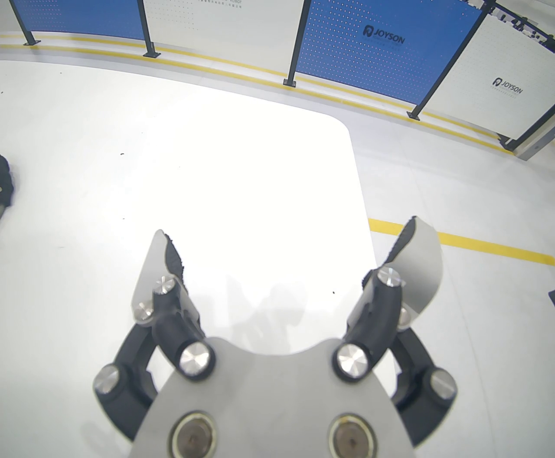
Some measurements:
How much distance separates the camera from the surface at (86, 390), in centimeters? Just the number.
14.7
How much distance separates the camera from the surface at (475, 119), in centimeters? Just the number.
200.5
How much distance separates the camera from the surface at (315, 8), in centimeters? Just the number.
160.0
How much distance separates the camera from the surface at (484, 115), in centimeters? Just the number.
194.8
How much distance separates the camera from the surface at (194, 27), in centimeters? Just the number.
190.0
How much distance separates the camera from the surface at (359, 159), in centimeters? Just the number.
161.9
